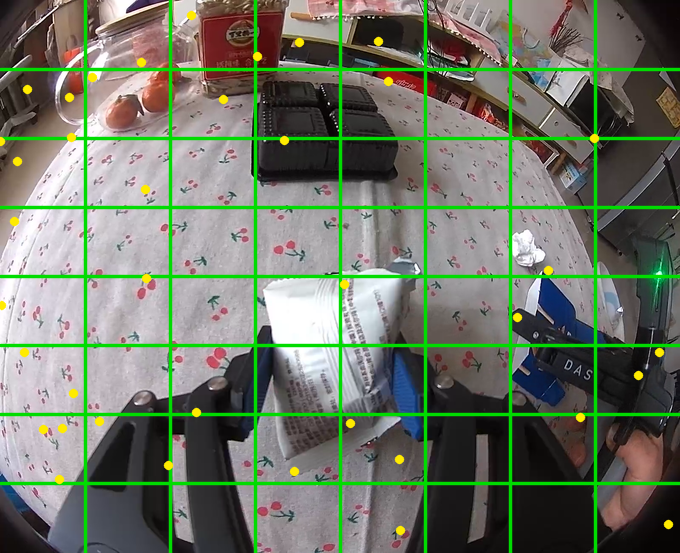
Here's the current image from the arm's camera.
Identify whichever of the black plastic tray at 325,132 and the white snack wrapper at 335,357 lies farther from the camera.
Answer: the black plastic tray
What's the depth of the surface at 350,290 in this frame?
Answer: 3.8 in
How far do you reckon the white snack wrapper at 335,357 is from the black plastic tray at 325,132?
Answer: 5.7 in
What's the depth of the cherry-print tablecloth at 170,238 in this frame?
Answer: 5.6 in
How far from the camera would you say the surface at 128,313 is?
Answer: 4.6 in
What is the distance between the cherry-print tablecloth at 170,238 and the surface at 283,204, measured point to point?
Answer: 3.1 in
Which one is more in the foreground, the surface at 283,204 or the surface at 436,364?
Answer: the surface at 436,364
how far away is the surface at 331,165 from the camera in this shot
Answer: 7.1 in
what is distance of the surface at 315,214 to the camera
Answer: 6.7 in
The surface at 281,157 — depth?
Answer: 6.5 in
